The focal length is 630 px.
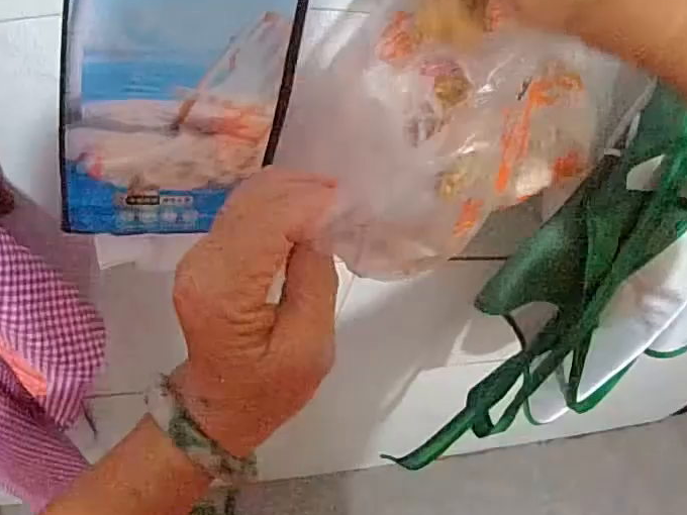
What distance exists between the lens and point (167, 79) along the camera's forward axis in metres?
0.319

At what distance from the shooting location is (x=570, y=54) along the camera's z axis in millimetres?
345

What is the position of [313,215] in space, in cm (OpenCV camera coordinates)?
(-1.2, -1.6, 24.5)

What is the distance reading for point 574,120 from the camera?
387mm

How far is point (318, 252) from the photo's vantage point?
0.261m

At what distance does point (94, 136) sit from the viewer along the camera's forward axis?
1.082 ft

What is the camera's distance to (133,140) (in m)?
0.339

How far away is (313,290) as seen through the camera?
25.7cm

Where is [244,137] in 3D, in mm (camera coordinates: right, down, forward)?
(-57, -70, 355)

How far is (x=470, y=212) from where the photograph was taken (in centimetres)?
35.9

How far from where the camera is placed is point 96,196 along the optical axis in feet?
1.183
